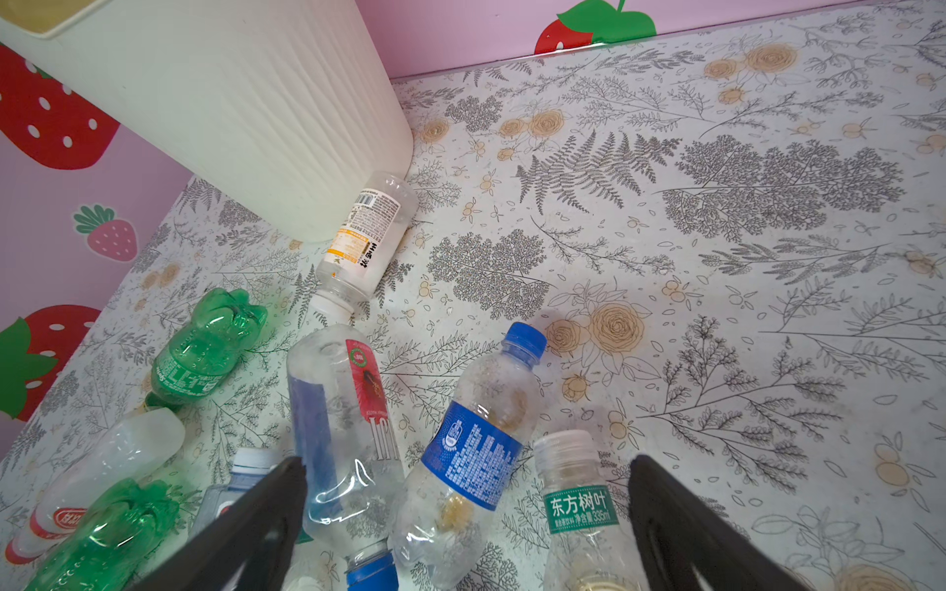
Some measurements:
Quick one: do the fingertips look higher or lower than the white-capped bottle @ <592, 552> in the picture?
higher
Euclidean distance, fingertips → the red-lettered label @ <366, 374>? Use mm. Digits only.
191
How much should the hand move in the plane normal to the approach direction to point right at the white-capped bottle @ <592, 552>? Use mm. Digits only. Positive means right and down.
(+68, +110)
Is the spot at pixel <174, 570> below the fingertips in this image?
yes
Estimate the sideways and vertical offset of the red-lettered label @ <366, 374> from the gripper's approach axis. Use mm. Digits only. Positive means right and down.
(-79, +90)
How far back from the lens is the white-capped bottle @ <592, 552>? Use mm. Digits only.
177
